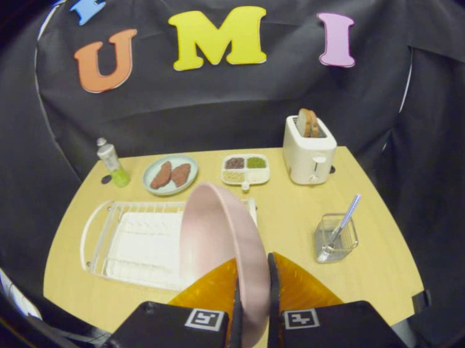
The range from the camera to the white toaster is 54 cm.
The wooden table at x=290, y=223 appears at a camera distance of 53 cm.
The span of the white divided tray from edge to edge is 17 cm.
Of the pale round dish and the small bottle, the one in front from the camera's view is the small bottle.
